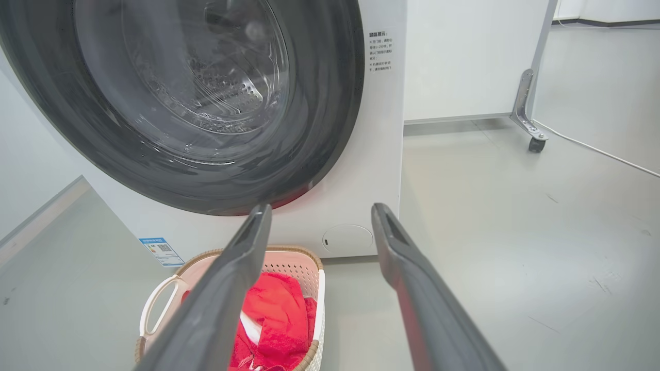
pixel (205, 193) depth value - 45.7 cm
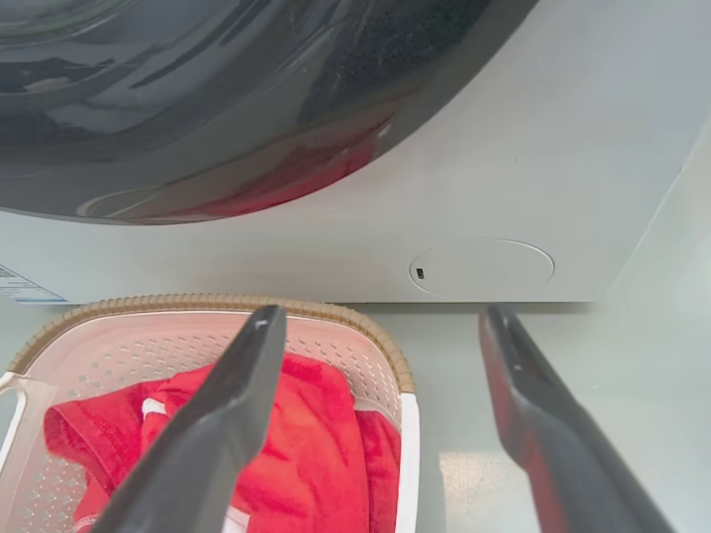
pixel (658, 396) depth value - 37.0 cm
